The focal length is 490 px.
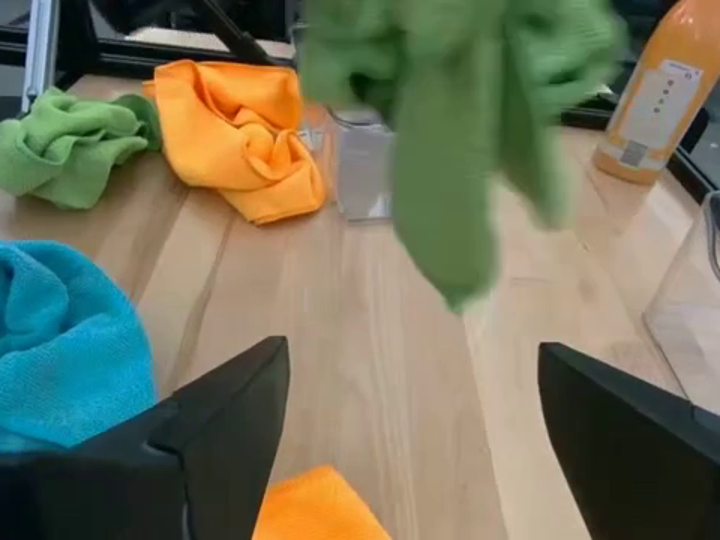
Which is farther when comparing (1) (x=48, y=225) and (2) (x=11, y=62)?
(2) (x=11, y=62)

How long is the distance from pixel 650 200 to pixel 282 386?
0.536m

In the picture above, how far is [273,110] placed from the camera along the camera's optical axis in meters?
0.487

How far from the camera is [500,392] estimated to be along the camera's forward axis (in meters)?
0.311

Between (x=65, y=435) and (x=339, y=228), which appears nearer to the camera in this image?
(x=65, y=435)

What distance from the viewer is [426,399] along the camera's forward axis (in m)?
0.301

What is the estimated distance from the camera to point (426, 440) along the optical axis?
281mm

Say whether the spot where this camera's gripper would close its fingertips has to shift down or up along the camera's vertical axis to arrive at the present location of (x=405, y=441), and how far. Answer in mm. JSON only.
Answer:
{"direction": "down", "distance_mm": 80}

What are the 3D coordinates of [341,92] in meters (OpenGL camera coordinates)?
(-0.005, 0.053, -0.144)

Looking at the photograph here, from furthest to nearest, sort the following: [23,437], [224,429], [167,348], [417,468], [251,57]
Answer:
[251,57], [167,348], [417,468], [23,437], [224,429]

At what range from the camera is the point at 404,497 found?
0.836 feet

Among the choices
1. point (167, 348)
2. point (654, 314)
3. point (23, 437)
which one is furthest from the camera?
point (654, 314)

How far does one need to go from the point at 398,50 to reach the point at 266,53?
506mm

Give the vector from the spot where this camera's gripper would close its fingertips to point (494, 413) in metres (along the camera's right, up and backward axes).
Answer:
(0.070, -0.070, -0.190)

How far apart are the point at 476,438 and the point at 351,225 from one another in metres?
0.210

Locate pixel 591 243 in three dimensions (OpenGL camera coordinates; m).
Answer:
(0.214, 0.024, -0.441)

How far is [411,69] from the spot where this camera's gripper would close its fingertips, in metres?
0.077

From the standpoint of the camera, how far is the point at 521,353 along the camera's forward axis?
337mm

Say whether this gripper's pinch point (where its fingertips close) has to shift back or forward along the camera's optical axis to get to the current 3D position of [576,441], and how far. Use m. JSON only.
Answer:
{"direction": "back", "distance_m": 0.021}

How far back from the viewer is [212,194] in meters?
0.435

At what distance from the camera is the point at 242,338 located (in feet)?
1.059

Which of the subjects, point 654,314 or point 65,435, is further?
point 654,314

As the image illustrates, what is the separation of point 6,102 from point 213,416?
2.700m

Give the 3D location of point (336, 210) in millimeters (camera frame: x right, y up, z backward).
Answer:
(-21, 53, -436)

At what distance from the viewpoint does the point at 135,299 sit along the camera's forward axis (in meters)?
0.339

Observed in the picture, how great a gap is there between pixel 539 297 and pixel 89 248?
0.350 m

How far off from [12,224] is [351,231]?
0.265 m
